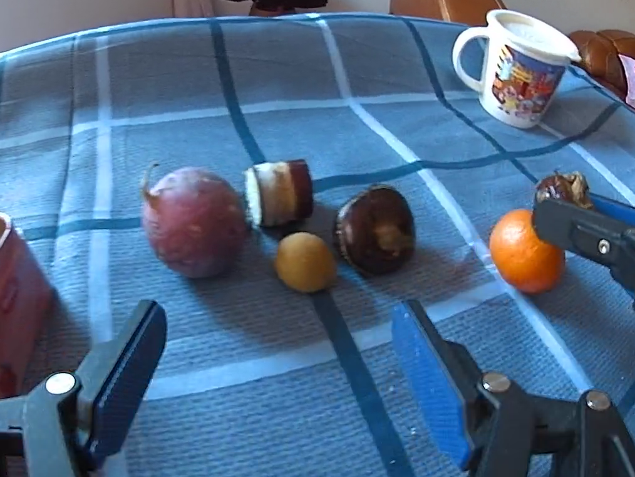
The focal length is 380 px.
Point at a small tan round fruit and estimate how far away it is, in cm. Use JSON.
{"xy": [304, 262], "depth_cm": 17.1}
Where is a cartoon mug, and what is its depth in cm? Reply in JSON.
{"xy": [530, 56], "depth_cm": 26.7}
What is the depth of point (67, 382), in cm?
7.0
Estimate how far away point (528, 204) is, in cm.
23.5
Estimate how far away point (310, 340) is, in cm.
16.1
